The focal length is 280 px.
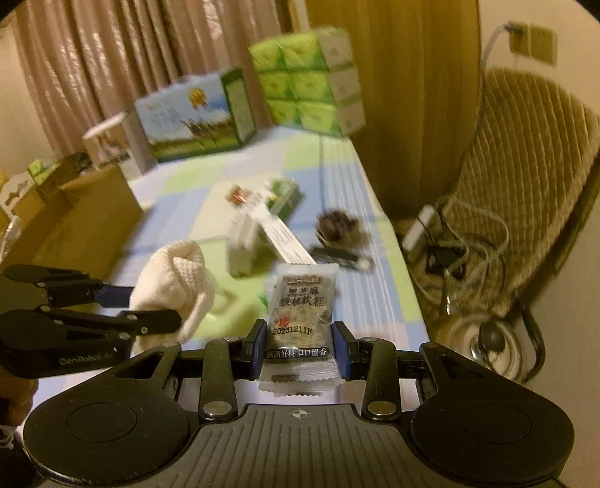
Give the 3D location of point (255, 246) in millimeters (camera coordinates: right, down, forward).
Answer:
(-51, -16, 339)

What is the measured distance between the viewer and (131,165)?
65.1 cm

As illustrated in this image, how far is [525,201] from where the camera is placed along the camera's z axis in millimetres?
479

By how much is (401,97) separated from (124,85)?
5.139 ft

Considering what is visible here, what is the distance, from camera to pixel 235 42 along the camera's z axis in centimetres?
112.1

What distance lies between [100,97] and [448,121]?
1.83 m

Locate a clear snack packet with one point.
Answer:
[302, 311]

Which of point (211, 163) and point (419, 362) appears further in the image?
point (211, 163)

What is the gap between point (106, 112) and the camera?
1258 millimetres

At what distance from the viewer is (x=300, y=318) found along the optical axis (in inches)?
5.44

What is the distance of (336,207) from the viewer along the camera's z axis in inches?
16.71

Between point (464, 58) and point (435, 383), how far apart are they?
35.90 inches

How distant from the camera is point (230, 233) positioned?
0.33 m

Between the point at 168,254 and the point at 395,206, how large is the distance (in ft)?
2.85

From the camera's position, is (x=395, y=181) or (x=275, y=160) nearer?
(x=275, y=160)

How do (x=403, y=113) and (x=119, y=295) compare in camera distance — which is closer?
(x=119, y=295)

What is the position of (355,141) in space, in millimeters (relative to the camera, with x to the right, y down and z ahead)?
(164, -339, 744)

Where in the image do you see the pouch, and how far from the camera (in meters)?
(176,277), 0.197 meters

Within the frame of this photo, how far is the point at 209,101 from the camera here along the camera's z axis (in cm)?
55.6
